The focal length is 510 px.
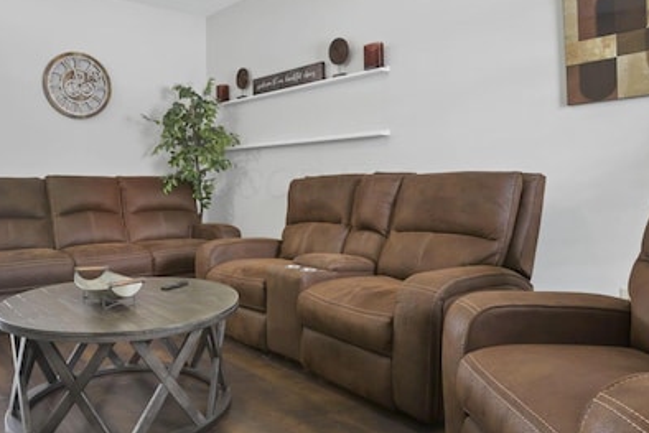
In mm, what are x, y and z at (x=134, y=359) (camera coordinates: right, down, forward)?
(-1032, 767, 2774)

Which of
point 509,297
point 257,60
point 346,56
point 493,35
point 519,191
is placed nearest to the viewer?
point 509,297

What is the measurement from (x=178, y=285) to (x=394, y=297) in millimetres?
1030

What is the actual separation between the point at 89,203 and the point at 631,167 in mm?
3809

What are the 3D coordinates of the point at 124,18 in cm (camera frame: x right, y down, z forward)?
(-197, -194, 480)

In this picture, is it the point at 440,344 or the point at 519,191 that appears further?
the point at 519,191

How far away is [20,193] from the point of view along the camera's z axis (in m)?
3.85

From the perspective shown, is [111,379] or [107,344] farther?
[111,379]

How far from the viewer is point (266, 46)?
456 cm

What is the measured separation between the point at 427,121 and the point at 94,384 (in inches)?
96.0

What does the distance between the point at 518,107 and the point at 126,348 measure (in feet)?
8.70

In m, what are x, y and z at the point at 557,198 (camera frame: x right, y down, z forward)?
(1.24, -0.10, 2.75)

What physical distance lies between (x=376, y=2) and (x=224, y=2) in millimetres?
1990

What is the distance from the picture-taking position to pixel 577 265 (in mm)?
2689

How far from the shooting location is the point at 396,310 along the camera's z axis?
2059 mm

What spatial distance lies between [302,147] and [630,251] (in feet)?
8.30

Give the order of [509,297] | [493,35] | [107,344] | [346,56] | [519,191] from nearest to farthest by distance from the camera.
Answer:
[509,297], [107,344], [519,191], [493,35], [346,56]

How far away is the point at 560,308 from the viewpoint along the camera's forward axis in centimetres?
165

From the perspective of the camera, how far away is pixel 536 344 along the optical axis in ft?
5.19

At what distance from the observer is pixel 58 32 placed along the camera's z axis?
14.4ft

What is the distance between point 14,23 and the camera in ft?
13.6

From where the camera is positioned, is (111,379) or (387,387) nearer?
(387,387)

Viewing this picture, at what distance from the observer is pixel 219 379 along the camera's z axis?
2.28m
